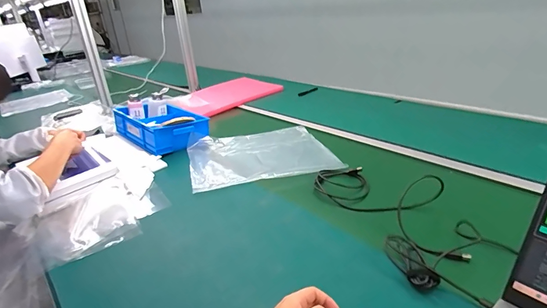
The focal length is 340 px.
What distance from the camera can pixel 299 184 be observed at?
83.0 cm

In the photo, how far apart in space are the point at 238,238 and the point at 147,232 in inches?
7.87

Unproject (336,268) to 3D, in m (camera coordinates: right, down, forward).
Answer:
(0.103, 0.190, 0.567)

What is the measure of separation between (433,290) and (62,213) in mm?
827

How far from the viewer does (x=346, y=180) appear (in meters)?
0.839

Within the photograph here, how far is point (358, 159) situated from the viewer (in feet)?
3.339

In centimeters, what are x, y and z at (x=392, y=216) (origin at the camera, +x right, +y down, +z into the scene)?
(22.9, 12.1, 66.5)

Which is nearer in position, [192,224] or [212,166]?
[192,224]

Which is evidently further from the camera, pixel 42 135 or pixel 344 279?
pixel 42 135

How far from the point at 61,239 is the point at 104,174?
28.8cm

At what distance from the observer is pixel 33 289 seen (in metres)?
0.750

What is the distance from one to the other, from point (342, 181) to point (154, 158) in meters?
0.570

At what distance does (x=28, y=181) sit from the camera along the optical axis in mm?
737

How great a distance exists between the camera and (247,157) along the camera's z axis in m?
1.043

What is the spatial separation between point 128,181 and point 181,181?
0.166 m

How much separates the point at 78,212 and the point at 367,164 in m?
0.781

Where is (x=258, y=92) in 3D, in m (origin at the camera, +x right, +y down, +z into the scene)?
(-0.077, -0.316, 1.759)

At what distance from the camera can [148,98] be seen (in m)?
1.394

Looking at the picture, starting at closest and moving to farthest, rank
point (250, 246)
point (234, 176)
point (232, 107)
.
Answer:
1. point (250, 246)
2. point (234, 176)
3. point (232, 107)

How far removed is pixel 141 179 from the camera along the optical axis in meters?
0.931

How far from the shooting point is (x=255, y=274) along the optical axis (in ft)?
1.890

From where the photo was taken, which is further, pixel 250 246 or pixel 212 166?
pixel 212 166

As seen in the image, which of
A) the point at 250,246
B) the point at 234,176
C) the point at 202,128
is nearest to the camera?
the point at 250,246
